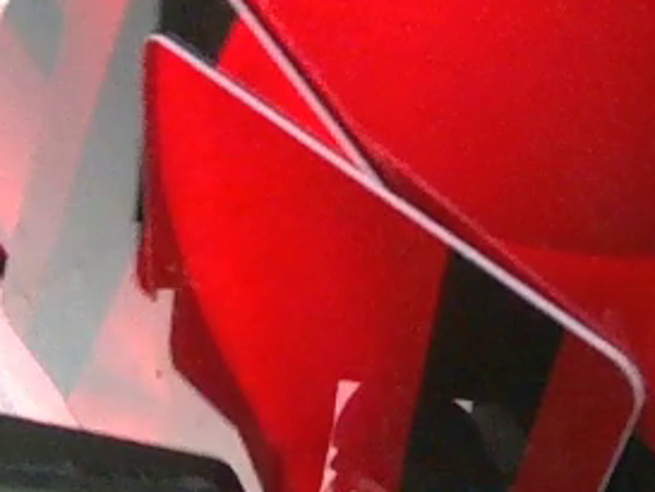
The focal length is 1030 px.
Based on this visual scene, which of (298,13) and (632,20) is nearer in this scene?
(632,20)

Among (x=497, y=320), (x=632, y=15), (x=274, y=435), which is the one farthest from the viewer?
(x=274, y=435)

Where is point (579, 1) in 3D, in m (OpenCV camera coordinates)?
(0.014, -0.014, 0.059)

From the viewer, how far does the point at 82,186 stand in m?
0.128

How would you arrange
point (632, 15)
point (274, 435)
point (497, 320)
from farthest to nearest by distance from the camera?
point (274, 435), point (497, 320), point (632, 15)

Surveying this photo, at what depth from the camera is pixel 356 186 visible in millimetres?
83

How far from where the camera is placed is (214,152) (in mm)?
99

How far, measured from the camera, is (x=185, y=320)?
12.3cm

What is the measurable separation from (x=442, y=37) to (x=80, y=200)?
73 millimetres

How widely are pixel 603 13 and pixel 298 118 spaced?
33 mm

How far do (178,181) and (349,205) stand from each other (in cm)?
2.8

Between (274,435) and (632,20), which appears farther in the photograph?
(274,435)

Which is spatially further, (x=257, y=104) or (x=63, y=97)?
(x=63, y=97)

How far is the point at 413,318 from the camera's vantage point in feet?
0.280

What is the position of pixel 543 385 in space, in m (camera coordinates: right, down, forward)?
(0.016, 0.010, 0.076)

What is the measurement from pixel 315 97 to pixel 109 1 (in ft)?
0.099

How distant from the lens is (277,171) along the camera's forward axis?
92 mm

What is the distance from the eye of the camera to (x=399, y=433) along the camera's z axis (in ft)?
0.315

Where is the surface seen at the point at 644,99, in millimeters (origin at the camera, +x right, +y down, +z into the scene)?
(18, -8, 58)

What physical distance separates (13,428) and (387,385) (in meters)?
0.039

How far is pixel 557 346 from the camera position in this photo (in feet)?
0.239

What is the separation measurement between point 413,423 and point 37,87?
6.2 cm

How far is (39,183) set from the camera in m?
0.140
